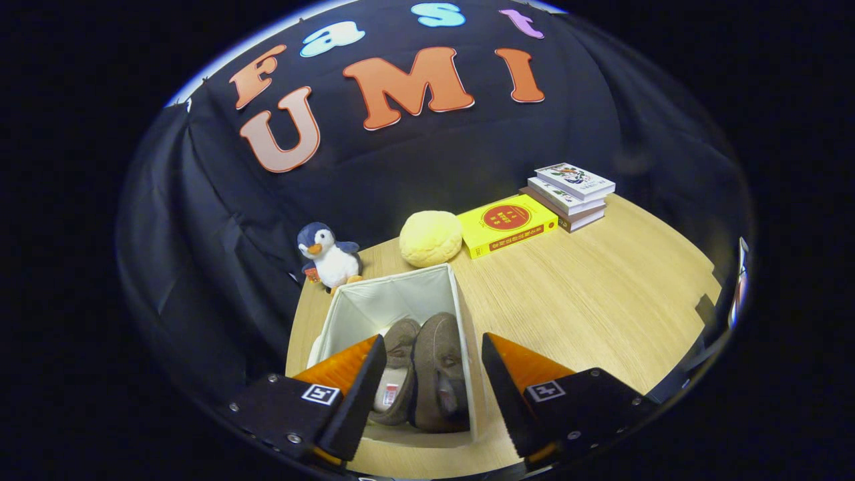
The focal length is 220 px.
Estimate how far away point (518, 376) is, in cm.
8.1
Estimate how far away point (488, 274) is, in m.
0.485
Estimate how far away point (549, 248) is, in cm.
49.8
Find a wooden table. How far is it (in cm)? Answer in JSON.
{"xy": [601, 294], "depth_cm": 33.3}
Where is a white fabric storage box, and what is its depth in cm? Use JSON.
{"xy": [374, 304], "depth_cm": 36.0}
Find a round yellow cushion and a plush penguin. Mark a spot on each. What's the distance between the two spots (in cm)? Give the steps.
Round yellow cushion: at (431, 238), depth ≈ 49.9 cm
Plush penguin: at (330, 257), depth ≈ 52.7 cm
Offset across the image ≈ 26.7 cm
Depth offset = 52.7 − 49.9 = 2.8 cm
Straight-line distance = √(offset across the image² + depth offset²) = √(26.7² + 2.8²) = 26.8 cm
